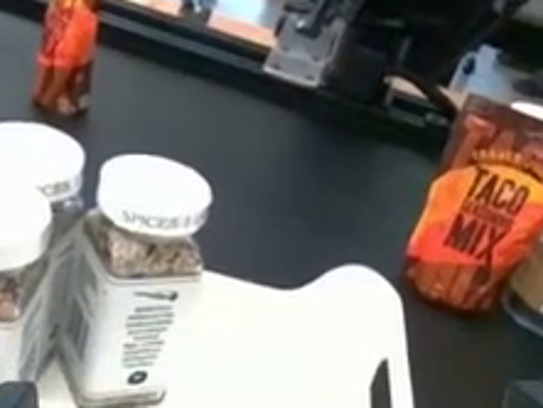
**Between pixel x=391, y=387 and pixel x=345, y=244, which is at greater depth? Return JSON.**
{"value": "pixel x=345, y=244"}

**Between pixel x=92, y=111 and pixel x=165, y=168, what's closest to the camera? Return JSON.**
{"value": "pixel x=165, y=168"}

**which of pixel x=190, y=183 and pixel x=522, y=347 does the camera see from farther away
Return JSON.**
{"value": "pixel x=522, y=347"}

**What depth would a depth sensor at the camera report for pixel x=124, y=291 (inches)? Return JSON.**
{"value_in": 12.3}

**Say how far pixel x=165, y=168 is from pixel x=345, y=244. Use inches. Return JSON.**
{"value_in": 9.5}

